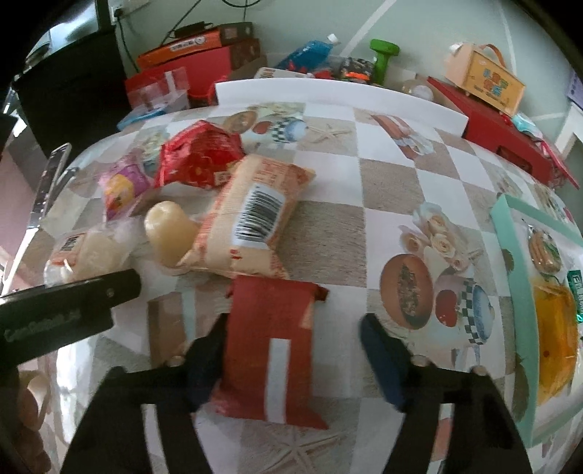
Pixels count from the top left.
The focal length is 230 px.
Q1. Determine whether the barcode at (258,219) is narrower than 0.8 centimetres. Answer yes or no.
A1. no

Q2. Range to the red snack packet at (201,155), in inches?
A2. Relative to the camera, the red snack packet at (201,155) sits at a depth of 5.7 inches.

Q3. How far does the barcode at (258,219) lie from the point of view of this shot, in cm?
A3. The z-distance from the camera to the barcode at (258,219) is 11.3 centimetres.

